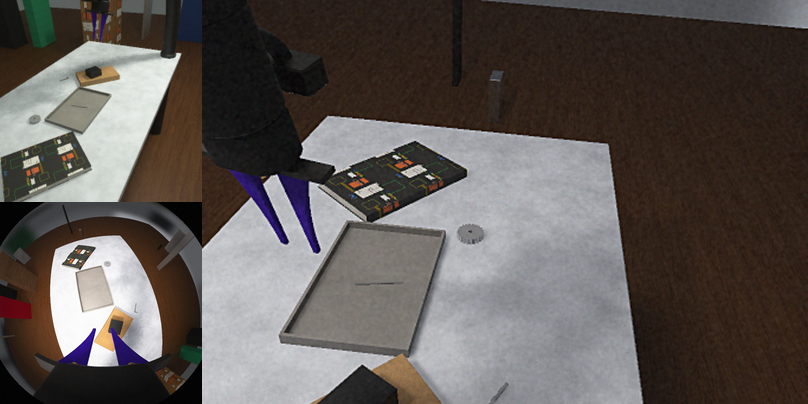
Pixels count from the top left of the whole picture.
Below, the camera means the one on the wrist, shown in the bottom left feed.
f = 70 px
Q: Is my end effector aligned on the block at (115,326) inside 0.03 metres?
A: no
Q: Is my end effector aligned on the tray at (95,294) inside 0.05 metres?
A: no
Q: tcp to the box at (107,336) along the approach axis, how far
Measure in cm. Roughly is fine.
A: 17 centimetres
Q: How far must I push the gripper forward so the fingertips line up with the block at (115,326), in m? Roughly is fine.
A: 0.15 metres
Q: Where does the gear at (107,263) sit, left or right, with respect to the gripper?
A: right
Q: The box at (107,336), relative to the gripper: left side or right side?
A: right
